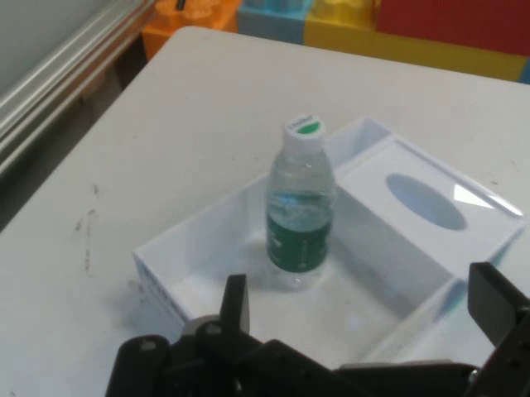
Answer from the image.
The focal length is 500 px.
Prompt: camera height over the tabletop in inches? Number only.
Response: 16.6

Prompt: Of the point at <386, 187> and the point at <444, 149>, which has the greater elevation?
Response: point at <386, 187>

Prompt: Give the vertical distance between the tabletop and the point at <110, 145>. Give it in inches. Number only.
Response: 0.0

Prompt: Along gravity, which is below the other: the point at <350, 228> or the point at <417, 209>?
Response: point at <350, 228>

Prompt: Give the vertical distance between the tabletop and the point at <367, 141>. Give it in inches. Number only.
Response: 2.0

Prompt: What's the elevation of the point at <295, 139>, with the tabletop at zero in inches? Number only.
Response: 7.2

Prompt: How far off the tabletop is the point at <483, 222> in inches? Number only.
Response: 3.0

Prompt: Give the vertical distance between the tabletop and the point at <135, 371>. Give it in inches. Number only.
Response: 12.4

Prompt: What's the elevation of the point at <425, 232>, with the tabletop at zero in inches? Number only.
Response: 3.0

